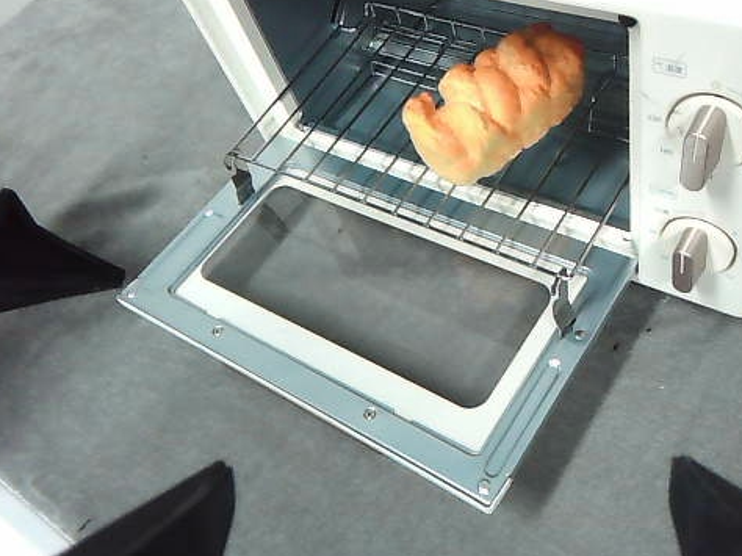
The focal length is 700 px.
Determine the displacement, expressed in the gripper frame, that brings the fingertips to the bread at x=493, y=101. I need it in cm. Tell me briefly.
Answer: 2.3cm right, 4.1cm up and 29.0cm forward, gripper frame.
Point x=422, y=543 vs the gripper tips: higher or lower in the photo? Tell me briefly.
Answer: Point x=422, y=543 is lower in the photo.
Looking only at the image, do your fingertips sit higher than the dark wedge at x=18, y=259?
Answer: No.
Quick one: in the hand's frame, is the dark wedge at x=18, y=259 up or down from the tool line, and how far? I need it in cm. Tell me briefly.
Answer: It's 6.3cm down in the gripper's frame.
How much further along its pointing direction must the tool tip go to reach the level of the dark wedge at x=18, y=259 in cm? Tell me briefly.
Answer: The dark wedge at x=18, y=259 is 34.1cm ahead.
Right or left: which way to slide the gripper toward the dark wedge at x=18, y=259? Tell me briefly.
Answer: I'm going with left.
